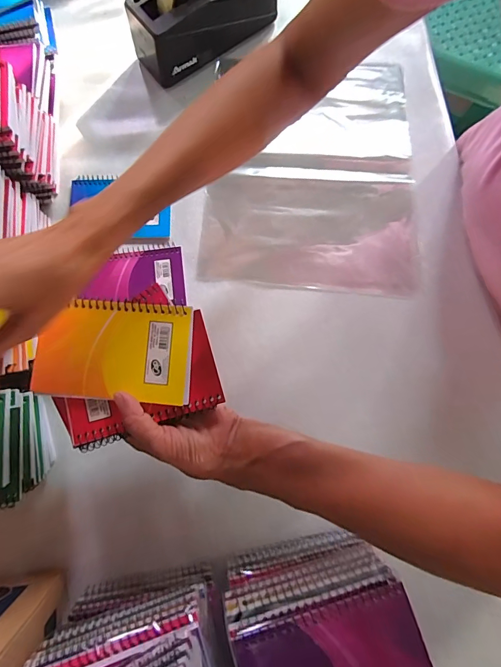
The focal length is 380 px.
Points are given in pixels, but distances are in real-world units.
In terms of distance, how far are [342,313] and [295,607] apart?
278 millimetres

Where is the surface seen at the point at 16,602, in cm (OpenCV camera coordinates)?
(-20.5, 22.7, 34.5)

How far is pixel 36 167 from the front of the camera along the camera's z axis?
374mm

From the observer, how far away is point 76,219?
22.9 cm

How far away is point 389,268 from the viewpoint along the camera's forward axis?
1.567 ft

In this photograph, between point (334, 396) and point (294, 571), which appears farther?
point (334, 396)

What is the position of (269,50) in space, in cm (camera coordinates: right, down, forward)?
(1.4, -22.4, 27.0)

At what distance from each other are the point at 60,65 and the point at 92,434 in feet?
1.664

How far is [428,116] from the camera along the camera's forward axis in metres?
0.518

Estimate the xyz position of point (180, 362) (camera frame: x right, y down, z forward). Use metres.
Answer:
(-0.062, 0.021, 0.319)

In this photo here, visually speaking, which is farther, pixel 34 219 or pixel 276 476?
pixel 34 219

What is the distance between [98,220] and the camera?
0.226 meters

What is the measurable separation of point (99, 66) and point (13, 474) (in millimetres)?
531

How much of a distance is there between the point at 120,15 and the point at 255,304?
0.492 meters

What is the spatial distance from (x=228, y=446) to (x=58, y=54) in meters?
0.574

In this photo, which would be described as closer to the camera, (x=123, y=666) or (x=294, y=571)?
(x=123, y=666)

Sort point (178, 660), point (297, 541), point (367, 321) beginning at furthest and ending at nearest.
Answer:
point (367, 321) > point (297, 541) > point (178, 660)

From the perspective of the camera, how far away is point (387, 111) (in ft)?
1.659

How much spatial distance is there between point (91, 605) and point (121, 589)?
30 millimetres

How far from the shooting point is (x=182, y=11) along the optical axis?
391mm

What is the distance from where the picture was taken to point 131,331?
1.028 ft

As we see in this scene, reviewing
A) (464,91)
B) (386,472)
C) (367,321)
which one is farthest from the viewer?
(464,91)

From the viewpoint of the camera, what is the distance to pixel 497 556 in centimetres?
29.9
